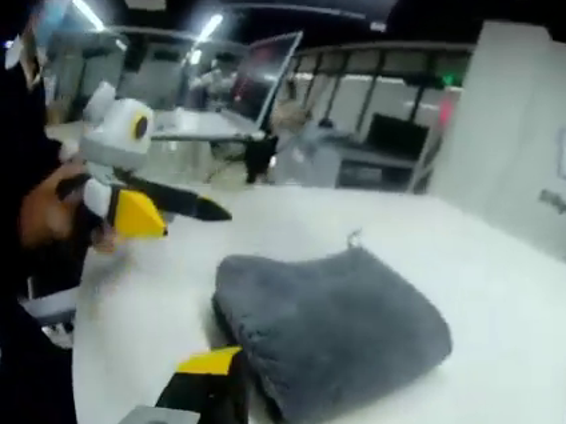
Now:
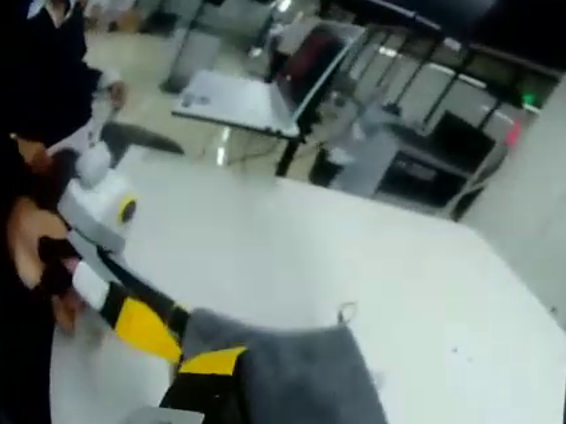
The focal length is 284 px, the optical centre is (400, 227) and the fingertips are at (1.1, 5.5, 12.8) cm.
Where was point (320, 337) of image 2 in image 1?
[344, 257]
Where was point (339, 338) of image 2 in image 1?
[357, 256]
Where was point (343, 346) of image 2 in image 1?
[364, 260]
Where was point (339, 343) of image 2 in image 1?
[359, 259]
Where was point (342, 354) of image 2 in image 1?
[366, 266]
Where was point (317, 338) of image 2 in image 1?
[341, 257]
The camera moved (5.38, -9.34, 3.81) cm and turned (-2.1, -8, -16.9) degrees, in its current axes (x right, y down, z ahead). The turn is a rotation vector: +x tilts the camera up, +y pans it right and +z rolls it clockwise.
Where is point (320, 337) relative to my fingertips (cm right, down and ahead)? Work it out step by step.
Same point in image 1: (344, 257)
Lens distortion: too large to triangulate
Depth by eye ≈ 28.7 cm
Right of the camera ≈ -8.8 cm
Down from the camera ≈ 12.2 cm
Offset = (right, down, depth) - fingertips = (-8.8, 12.2, 28.7) - (1.1, 5.5, 12.8) = (-9.9, 6.7, 15.9) cm
Between the fingers? no
